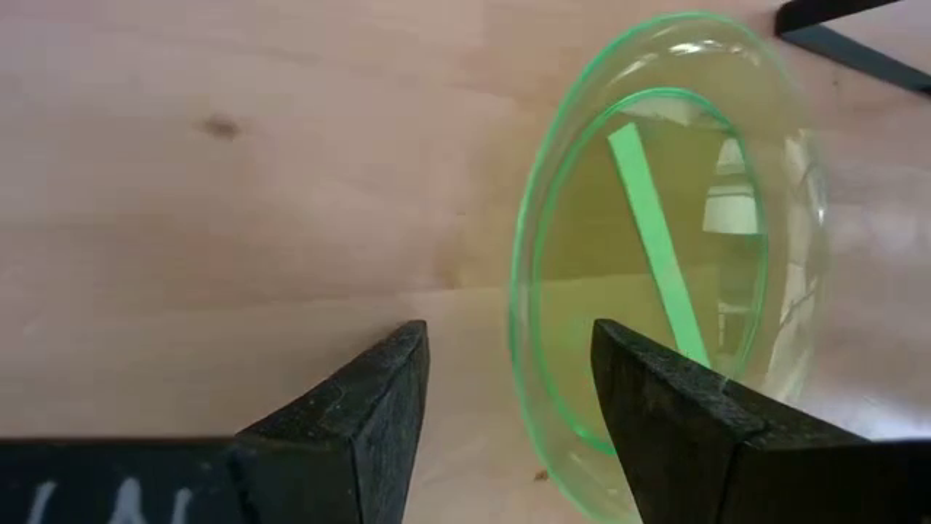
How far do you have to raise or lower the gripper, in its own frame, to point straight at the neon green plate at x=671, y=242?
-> 8mm up.
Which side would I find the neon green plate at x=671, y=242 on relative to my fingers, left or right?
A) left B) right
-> B) right
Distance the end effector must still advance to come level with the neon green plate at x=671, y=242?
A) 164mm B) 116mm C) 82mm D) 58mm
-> D) 58mm
